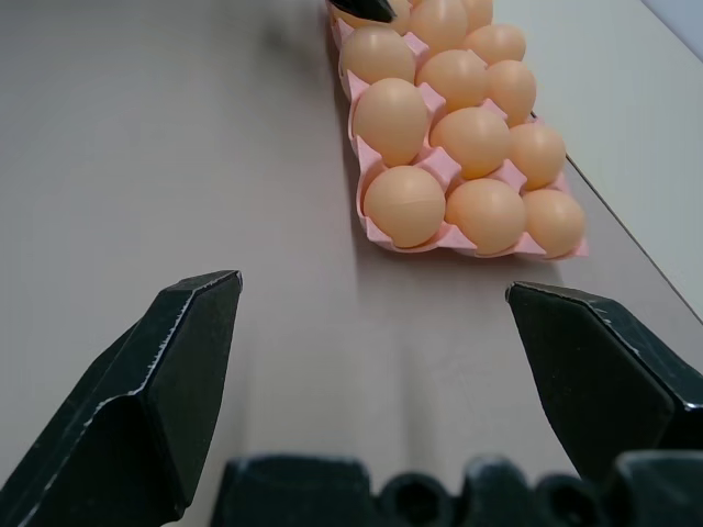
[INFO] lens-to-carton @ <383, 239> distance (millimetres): 196
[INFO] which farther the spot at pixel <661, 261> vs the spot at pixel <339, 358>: spot at pixel <661, 261>
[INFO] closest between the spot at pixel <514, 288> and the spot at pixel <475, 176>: spot at pixel <514, 288>
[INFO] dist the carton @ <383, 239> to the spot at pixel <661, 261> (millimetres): 224
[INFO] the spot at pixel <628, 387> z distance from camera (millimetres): 65
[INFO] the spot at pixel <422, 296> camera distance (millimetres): 219
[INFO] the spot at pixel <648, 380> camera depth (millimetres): 61
